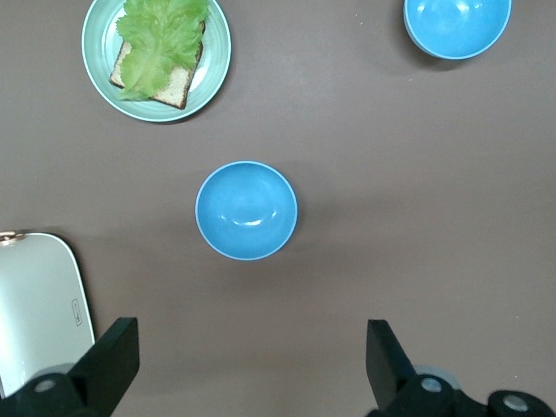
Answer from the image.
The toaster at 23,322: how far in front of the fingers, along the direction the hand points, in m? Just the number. 0.263
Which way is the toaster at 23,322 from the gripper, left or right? left
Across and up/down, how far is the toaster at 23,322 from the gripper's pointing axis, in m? left 0.282, then down 0.122
